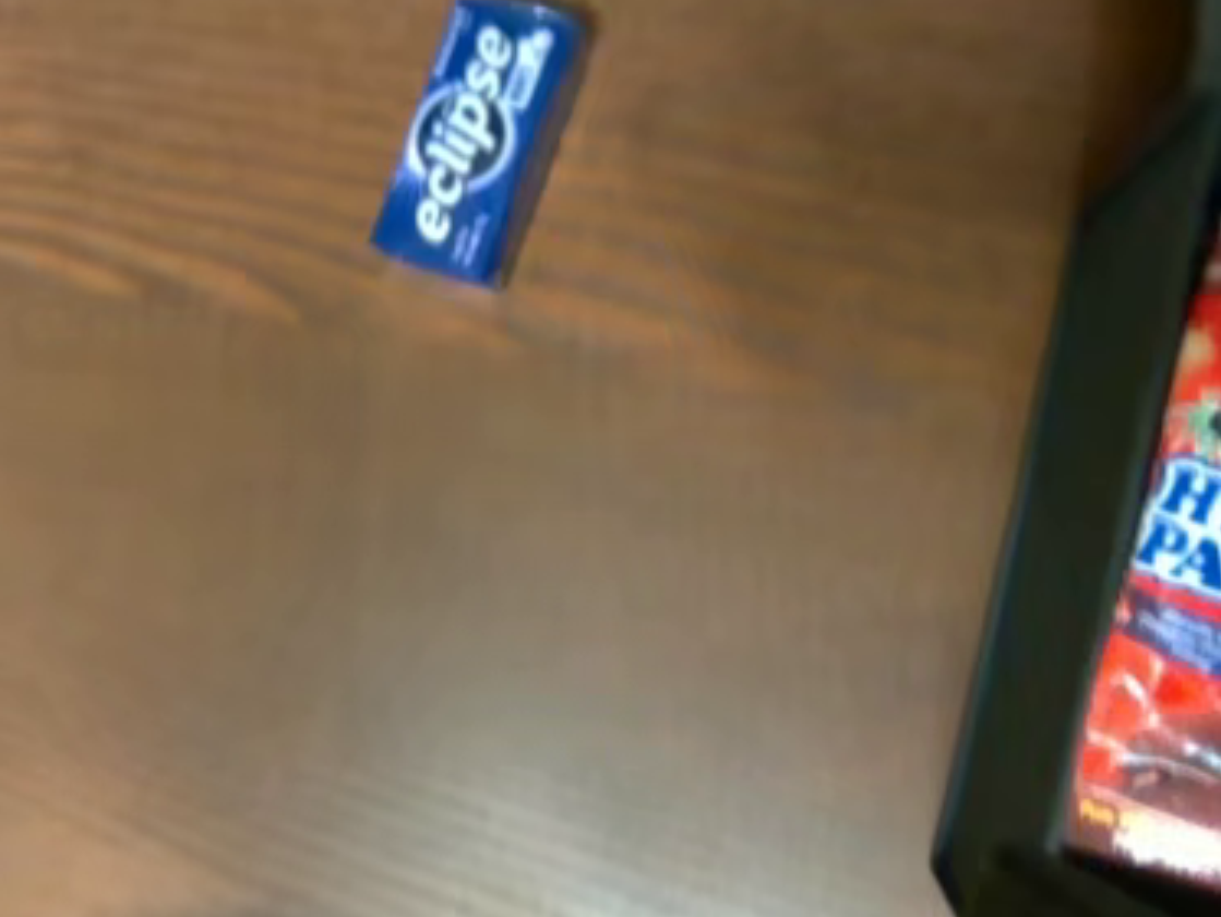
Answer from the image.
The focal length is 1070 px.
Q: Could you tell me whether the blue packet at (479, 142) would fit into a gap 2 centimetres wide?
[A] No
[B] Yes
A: [A]
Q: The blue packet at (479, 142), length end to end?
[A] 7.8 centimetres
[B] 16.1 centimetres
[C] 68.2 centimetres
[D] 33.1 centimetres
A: [A]
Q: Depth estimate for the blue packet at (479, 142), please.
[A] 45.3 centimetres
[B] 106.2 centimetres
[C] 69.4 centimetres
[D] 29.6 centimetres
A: [D]
